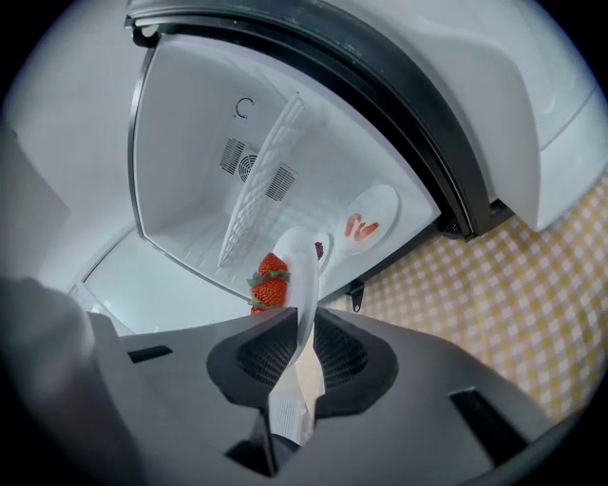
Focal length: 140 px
Point (255, 108) vs point (351, 128): is the first one farther from the camera?
A. Yes B. No
-> A. Yes
Which one is farther, camera-wise: point (299, 116) or point (349, 308)?
A. point (349, 308) B. point (299, 116)
-> A. point (349, 308)
Depth reading at point (415, 201)?
A. 17.0 centimetres B. 8.3 centimetres C. 4.0 centimetres D. 34.9 centimetres
-> A. 17.0 centimetres
